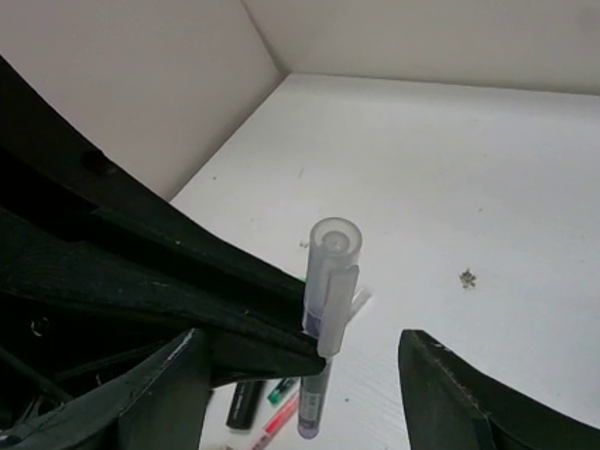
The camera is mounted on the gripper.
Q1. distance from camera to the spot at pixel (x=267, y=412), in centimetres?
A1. 49.6cm

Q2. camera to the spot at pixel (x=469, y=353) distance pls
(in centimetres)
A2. 44.9cm

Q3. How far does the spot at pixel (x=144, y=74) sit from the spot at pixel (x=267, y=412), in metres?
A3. 0.508m

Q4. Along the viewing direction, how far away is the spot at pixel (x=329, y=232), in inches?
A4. 4.7in

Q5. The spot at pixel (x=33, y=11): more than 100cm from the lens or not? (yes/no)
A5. No

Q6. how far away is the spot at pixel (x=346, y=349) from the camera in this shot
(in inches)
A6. 19.9in

